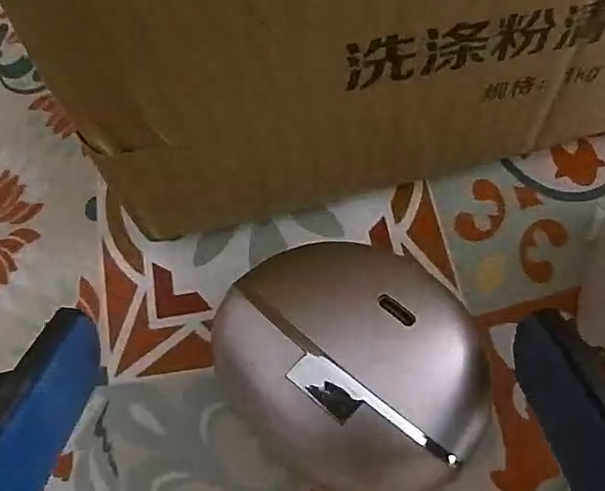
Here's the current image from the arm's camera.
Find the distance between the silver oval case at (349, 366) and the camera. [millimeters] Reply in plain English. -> Along the camera's viewing axis, the silver oval case at (349, 366) is 109 millimeters out.
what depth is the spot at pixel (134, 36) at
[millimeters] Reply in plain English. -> In this image, the depth of the spot at pixel (134, 36) is roughly 81 millimeters.
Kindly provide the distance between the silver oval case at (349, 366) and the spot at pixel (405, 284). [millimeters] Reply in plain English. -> The straight-line distance between the silver oval case at (349, 366) and the spot at pixel (405, 284) is 21 millimeters.
